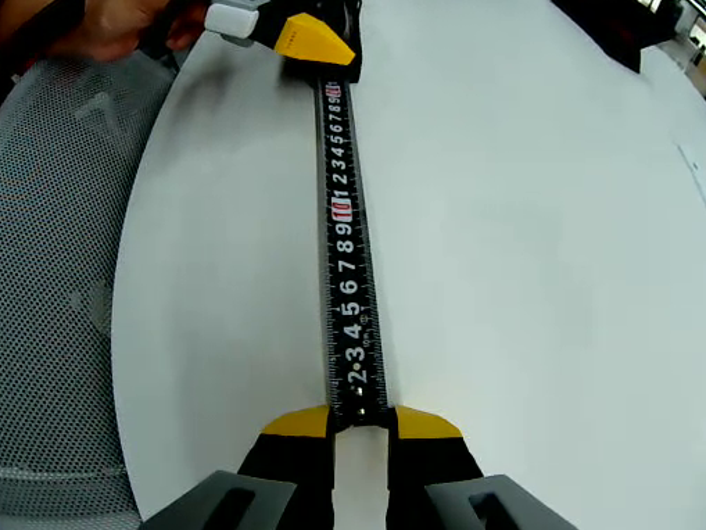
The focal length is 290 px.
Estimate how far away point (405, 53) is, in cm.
20.3
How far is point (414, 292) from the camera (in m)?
0.14
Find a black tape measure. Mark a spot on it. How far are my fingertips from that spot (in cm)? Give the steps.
Where the fingertips would meet: at (371, 396), depth ≈ 12.5 cm
Black tape measure: at (357, 386), depth ≈ 10.7 cm
Ahead = object depth − fingertip depth = 10.7 − 12.5 = -1.8 cm
Right of the fingertips ≈ -0.6 cm
Down from the fingertips ≈ -1.4 cm
Total distance = √(ahead² + right² + down²) = √((-1.8)² + (-0.6)² + (-1.4)²) = 2.4 cm
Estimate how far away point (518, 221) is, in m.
0.15
